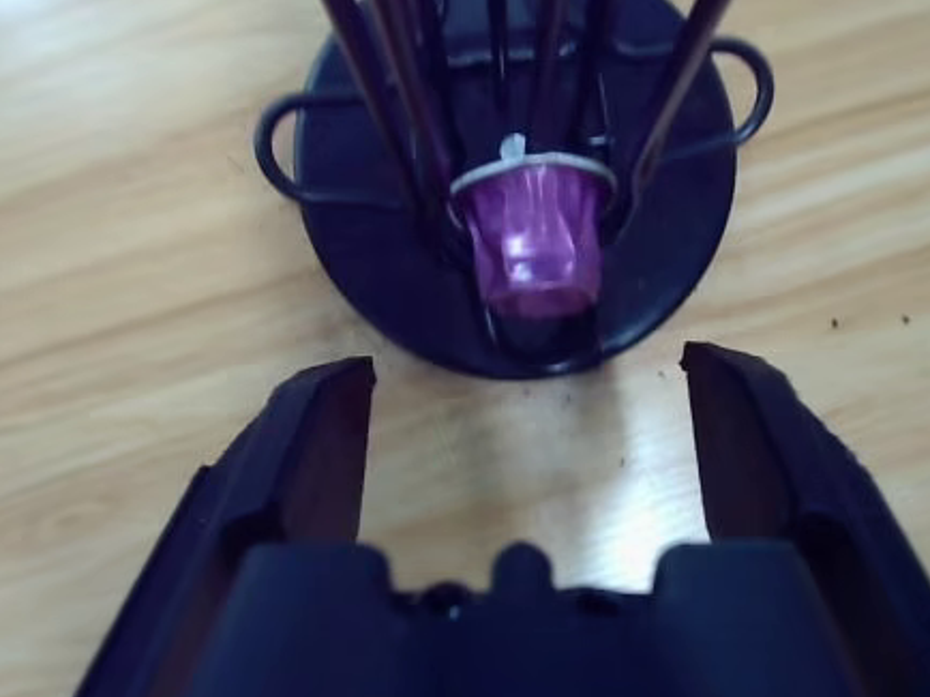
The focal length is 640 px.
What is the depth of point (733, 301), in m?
0.17
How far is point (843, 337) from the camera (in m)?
0.17
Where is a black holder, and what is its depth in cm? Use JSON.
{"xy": [618, 84], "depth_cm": 16.4}
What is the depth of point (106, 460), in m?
0.16
